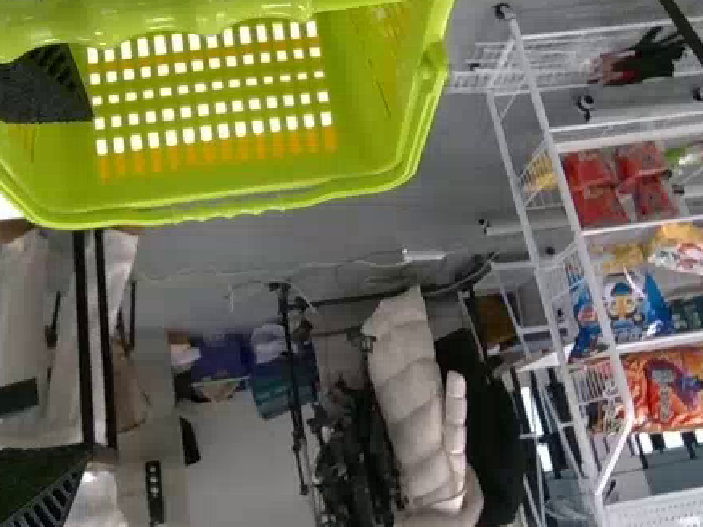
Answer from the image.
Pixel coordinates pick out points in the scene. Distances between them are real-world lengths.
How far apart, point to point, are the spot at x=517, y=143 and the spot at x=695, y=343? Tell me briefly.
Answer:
Estimated: 3.5 feet.
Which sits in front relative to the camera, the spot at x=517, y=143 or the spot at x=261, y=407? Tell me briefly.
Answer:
It looks like the spot at x=517, y=143 is nearer.
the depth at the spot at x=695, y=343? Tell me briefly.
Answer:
Roughly 5.4 feet from the viewpoint.
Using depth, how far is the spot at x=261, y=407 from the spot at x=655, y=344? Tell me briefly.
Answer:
Estimated: 10.9 feet.
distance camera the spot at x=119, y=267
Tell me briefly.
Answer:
Roughly 7.7 feet.
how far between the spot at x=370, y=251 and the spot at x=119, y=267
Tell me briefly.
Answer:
About 4.5 feet.
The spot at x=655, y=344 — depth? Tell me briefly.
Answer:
4.8 feet.
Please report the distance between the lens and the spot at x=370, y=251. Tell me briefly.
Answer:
Its depth is about 10.8 feet.
